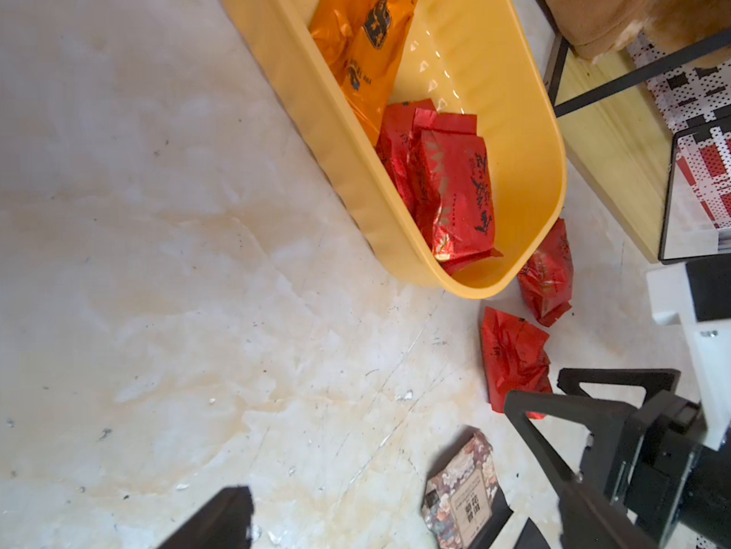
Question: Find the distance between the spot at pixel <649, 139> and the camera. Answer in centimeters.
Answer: 48.3 centimeters

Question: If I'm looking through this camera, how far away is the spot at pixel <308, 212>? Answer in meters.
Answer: 0.236 meters

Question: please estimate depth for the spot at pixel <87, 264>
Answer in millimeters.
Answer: 181 millimeters

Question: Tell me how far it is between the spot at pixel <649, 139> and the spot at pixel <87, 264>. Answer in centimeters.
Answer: 61.2 centimeters

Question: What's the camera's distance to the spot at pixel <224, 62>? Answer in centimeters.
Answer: 21.9 centimeters

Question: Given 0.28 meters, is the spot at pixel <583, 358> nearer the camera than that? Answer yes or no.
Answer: No

